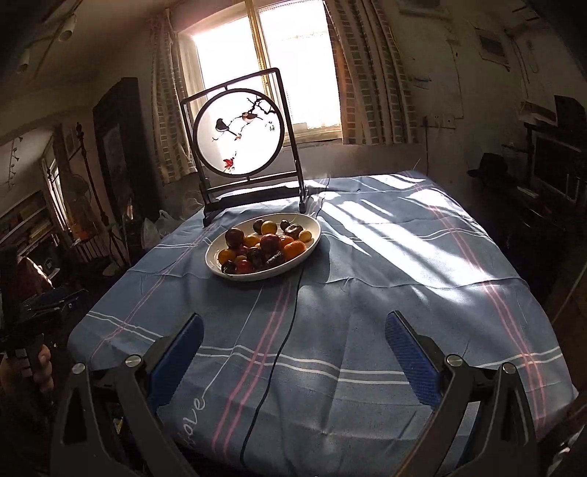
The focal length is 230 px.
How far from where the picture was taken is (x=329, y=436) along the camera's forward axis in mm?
151

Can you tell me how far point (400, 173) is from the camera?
82.1cm

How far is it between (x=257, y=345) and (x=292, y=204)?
1.751 ft

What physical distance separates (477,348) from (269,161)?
705 millimetres

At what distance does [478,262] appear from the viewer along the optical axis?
0.298 metres

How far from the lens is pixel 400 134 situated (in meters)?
0.971

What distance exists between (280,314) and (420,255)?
26.7 cm

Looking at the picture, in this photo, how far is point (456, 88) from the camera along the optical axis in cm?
82.2

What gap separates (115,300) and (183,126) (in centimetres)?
125.4

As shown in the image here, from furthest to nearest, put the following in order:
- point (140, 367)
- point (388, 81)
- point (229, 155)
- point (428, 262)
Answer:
point (388, 81) > point (229, 155) > point (428, 262) > point (140, 367)

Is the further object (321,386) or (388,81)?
(388,81)

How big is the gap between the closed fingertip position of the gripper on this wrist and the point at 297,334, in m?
0.172

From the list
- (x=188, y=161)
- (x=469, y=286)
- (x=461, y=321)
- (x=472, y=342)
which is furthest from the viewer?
(x=188, y=161)

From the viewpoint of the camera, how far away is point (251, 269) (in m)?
0.414

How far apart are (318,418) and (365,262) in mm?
282

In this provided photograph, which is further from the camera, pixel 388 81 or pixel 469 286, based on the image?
pixel 388 81

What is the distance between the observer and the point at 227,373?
239mm

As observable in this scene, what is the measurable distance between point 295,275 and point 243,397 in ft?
0.761

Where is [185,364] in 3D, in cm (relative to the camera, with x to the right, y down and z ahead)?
(-4.9, 5.1, 8.4)

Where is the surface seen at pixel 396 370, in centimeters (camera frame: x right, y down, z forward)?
(11.2, 13.2, 20.5)

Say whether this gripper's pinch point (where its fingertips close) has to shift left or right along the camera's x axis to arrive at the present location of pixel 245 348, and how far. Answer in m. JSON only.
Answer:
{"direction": "left", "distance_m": 0.066}

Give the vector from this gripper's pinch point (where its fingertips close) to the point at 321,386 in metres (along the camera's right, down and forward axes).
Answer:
(0.027, 0.106, 0.075)

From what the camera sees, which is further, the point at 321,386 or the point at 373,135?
the point at 373,135

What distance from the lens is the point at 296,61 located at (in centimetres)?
103.1

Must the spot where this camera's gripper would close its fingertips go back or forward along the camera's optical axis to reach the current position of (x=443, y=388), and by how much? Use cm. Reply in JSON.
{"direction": "back", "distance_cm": 7.5}

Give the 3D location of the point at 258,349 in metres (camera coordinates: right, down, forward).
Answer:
(-0.048, 0.130, 0.272)

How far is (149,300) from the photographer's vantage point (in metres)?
0.411
